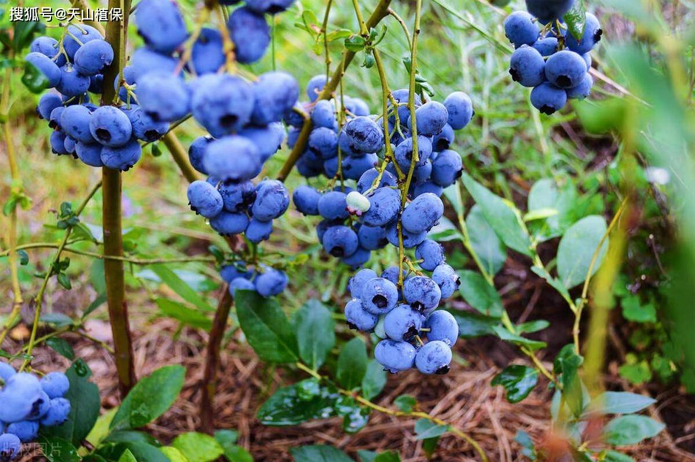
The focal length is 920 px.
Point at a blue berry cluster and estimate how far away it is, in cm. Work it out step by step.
Pixel: (376, 173)
Edge pixels: (317, 227), (465, 94)
Size in pixels = sqrt((465 - 317)^2 + (227 - 94)^2) = 199 px
Real size ≈ 7.7 cm
Depth = focal length * real size / size in pixels = 920 * 7.7 / 199 = 35.6 cm
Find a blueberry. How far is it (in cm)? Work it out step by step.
Pixel: (222, 103)
Edge pixels: (191, 97), (253, 108)
Size in pixels = sqrt((253 - 191)^2 + (108 - 97)^2) = 63 px
Real size ≈ 1.7 cm
Depth = focal length * real size / size in pixels = 920 * 1.7 / 63 = 24.8 cm
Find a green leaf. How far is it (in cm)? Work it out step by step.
Pixel: (77, 406)
Edge pixels: (70, 441), (86, 363)
Size in pixels = sqrt((86 - 70)^2 + (441 - 363)^2) = 80 px
Real size ≈ 3.6 cm
Depth = focal length * real size / size in pixels = 920 * 3.6 / 80 = 41.4 cm
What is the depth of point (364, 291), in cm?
32.4
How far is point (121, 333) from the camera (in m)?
0.440
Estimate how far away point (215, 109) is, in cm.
25.2
